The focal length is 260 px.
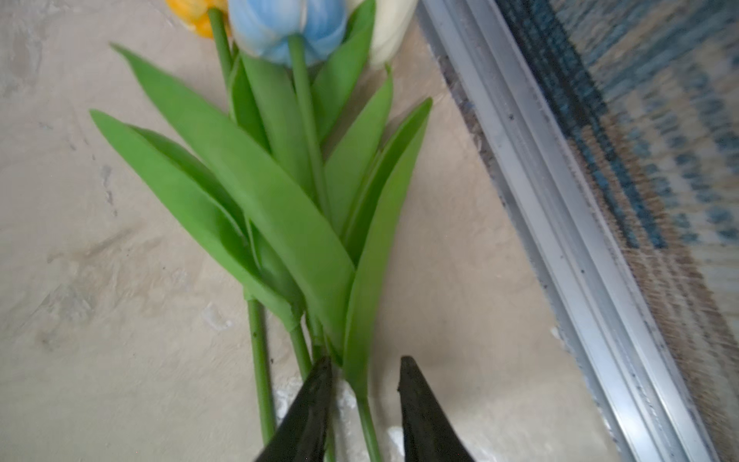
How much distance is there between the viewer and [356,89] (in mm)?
117

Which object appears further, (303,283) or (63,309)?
(63,309)

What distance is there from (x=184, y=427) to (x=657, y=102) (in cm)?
23.6

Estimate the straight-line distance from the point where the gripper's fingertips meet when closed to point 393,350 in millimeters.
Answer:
20

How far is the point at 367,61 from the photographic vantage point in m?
0.105

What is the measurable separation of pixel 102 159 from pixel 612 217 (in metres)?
0.269

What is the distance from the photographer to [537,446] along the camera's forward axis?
102mm

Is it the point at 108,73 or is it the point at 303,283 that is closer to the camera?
the point at 303,283

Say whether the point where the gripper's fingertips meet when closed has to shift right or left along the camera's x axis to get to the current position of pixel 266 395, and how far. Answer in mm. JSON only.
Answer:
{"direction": "left", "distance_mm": 41}

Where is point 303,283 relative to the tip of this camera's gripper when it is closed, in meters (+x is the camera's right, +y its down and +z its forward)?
(-0.019, -0.033, -0.010)

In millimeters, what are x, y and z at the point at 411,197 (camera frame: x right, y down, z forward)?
(20, -13, 115)

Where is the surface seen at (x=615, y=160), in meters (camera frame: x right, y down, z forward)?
(0.124, -0.031, 0.129)

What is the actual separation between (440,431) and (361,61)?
0.114m

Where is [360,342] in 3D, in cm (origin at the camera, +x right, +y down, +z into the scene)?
(-0.2, 3.8, 9.2)

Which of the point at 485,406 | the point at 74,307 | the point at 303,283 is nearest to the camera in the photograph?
the point at 303,283

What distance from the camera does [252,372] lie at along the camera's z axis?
0.114m

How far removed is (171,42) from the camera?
0.132 meters

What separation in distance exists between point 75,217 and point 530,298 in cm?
21.6

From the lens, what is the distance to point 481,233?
111 millimetres

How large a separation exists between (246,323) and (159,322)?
42 millimetres

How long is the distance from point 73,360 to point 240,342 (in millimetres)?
84

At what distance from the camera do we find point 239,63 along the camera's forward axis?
3.93 inches

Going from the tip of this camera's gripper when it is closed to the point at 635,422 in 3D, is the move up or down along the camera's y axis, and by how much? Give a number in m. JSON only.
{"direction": "down", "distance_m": 0.029}

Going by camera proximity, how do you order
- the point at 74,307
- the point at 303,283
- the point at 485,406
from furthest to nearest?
the point at 74,307
the point at 485,406
the point at 303,283

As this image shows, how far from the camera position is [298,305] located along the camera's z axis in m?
0.096

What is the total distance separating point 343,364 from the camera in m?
0.089
